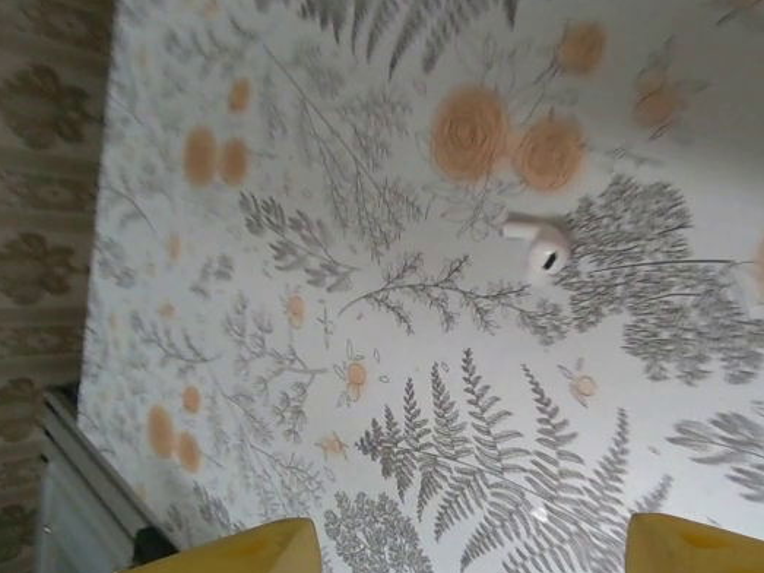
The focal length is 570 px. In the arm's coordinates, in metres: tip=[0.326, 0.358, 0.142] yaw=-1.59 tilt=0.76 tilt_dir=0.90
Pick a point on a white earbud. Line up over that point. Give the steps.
White earbud: at (551, 247)
Where the gripper would land: (692, 420)
Error right in the image ≈ -0.044 m
Error up in the image ≈ 0.062 m
Image right, in the arm's axes = (cos(yaw), sin(yaw)) = (cos(-1.59), sin(-1.59)) = (-0.019, -1.000)
Image up, in the arm's axes = (-sin(yaw), cos(yaw)) = (1.000, -0.019)
Move = error right × image right + error up × image up = -0.044 × (-0.019, -1.000) + 0.062 × (1.000, -0.019) = (0.063, 0.043) m
New position = tip + move = (0.326, 0.358) + (0.063, 0.043) = (0.389, 0.401) m
Length of the move = √(0.063² + 0.043²) = 0.076 m
Lined up before moving (within 0.02 m)? 0.076 ≥ 0.02, so no
